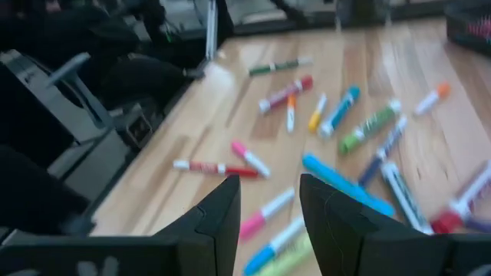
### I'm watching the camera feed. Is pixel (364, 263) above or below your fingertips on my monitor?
below

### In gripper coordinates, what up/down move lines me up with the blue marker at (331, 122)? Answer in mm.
down 47

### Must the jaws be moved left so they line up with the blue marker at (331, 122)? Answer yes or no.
no

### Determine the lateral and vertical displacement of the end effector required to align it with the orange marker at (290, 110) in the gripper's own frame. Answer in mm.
right 59, down 43

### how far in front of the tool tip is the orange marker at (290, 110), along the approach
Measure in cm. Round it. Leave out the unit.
30

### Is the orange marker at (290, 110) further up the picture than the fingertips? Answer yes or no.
yes

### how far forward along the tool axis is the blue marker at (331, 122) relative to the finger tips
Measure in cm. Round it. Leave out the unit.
25

